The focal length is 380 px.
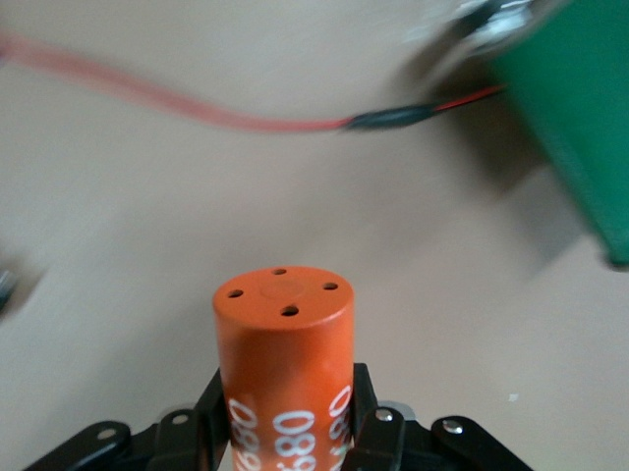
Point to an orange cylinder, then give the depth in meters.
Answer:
[284,364], 0.102 meters

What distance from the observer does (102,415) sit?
263 millimetres

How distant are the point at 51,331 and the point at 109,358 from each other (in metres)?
0.04

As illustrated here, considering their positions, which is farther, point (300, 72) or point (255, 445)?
point (300, 72)

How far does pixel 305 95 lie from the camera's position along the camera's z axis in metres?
0.23

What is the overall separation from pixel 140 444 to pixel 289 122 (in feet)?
0.60

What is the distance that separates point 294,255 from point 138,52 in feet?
0.49

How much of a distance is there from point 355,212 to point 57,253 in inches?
7.36

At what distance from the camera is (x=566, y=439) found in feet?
1.13

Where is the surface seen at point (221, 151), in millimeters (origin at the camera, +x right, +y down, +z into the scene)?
(-58, -53, 230)

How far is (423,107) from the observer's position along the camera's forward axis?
24.2cm

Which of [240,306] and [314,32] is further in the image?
[314,32]

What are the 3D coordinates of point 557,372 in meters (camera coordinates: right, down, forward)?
(0.205, 0.114, 0.322)

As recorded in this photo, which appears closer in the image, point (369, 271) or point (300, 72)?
point (300, 72)

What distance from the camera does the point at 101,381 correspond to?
256mm

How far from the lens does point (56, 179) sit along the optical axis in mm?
219

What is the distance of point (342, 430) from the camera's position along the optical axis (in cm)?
12.1

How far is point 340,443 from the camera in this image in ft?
0.40
